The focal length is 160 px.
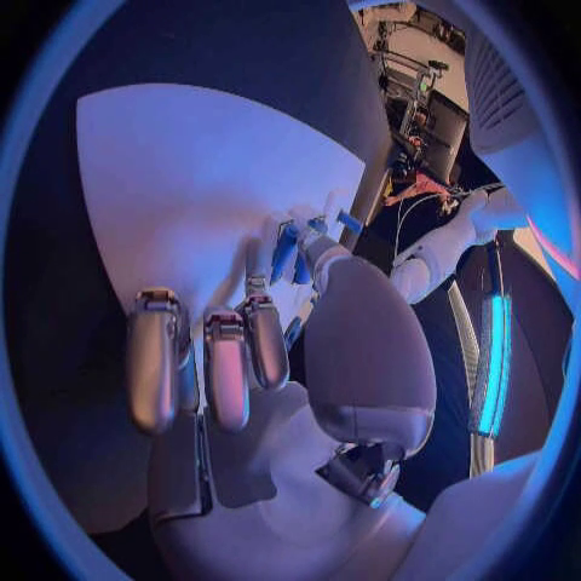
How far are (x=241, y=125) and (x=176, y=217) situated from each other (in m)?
0.05

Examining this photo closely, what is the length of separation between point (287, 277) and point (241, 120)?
5.22 inches

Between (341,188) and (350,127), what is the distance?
0.08 meters

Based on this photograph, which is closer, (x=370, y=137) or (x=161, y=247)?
(x=161, y=247)

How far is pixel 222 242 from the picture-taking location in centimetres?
10.3

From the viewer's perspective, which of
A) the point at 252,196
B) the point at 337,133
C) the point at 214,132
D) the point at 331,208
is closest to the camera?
the point at 214,132

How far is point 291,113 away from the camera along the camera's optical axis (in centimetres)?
9.1

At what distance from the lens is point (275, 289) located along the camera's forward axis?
202mm

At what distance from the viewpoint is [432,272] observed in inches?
11.85

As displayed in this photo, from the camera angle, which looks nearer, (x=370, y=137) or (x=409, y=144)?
(x=370, y=137)

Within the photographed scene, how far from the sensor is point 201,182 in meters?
0.07

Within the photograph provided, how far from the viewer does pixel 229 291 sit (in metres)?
0.13

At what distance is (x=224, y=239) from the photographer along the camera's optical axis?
0.340 feet

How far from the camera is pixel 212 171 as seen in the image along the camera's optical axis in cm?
7.4

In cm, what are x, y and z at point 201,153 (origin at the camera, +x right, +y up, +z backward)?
(-4.3, 5.4, -6.4)

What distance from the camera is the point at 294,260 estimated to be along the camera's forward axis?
6.73 inches

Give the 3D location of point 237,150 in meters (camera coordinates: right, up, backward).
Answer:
(-0.028, 0.064, -0.079)

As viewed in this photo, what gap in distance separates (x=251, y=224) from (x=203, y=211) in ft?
0.14

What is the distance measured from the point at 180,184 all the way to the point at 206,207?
0.02 m

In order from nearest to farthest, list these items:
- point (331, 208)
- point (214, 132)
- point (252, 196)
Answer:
point (214, 132), point (252, 196), point (331, 208)

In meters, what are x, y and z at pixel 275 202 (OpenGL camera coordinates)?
(-0.010, 0.057, -0.127)

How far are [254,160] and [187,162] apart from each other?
45 mm

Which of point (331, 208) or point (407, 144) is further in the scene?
point (407, 144)
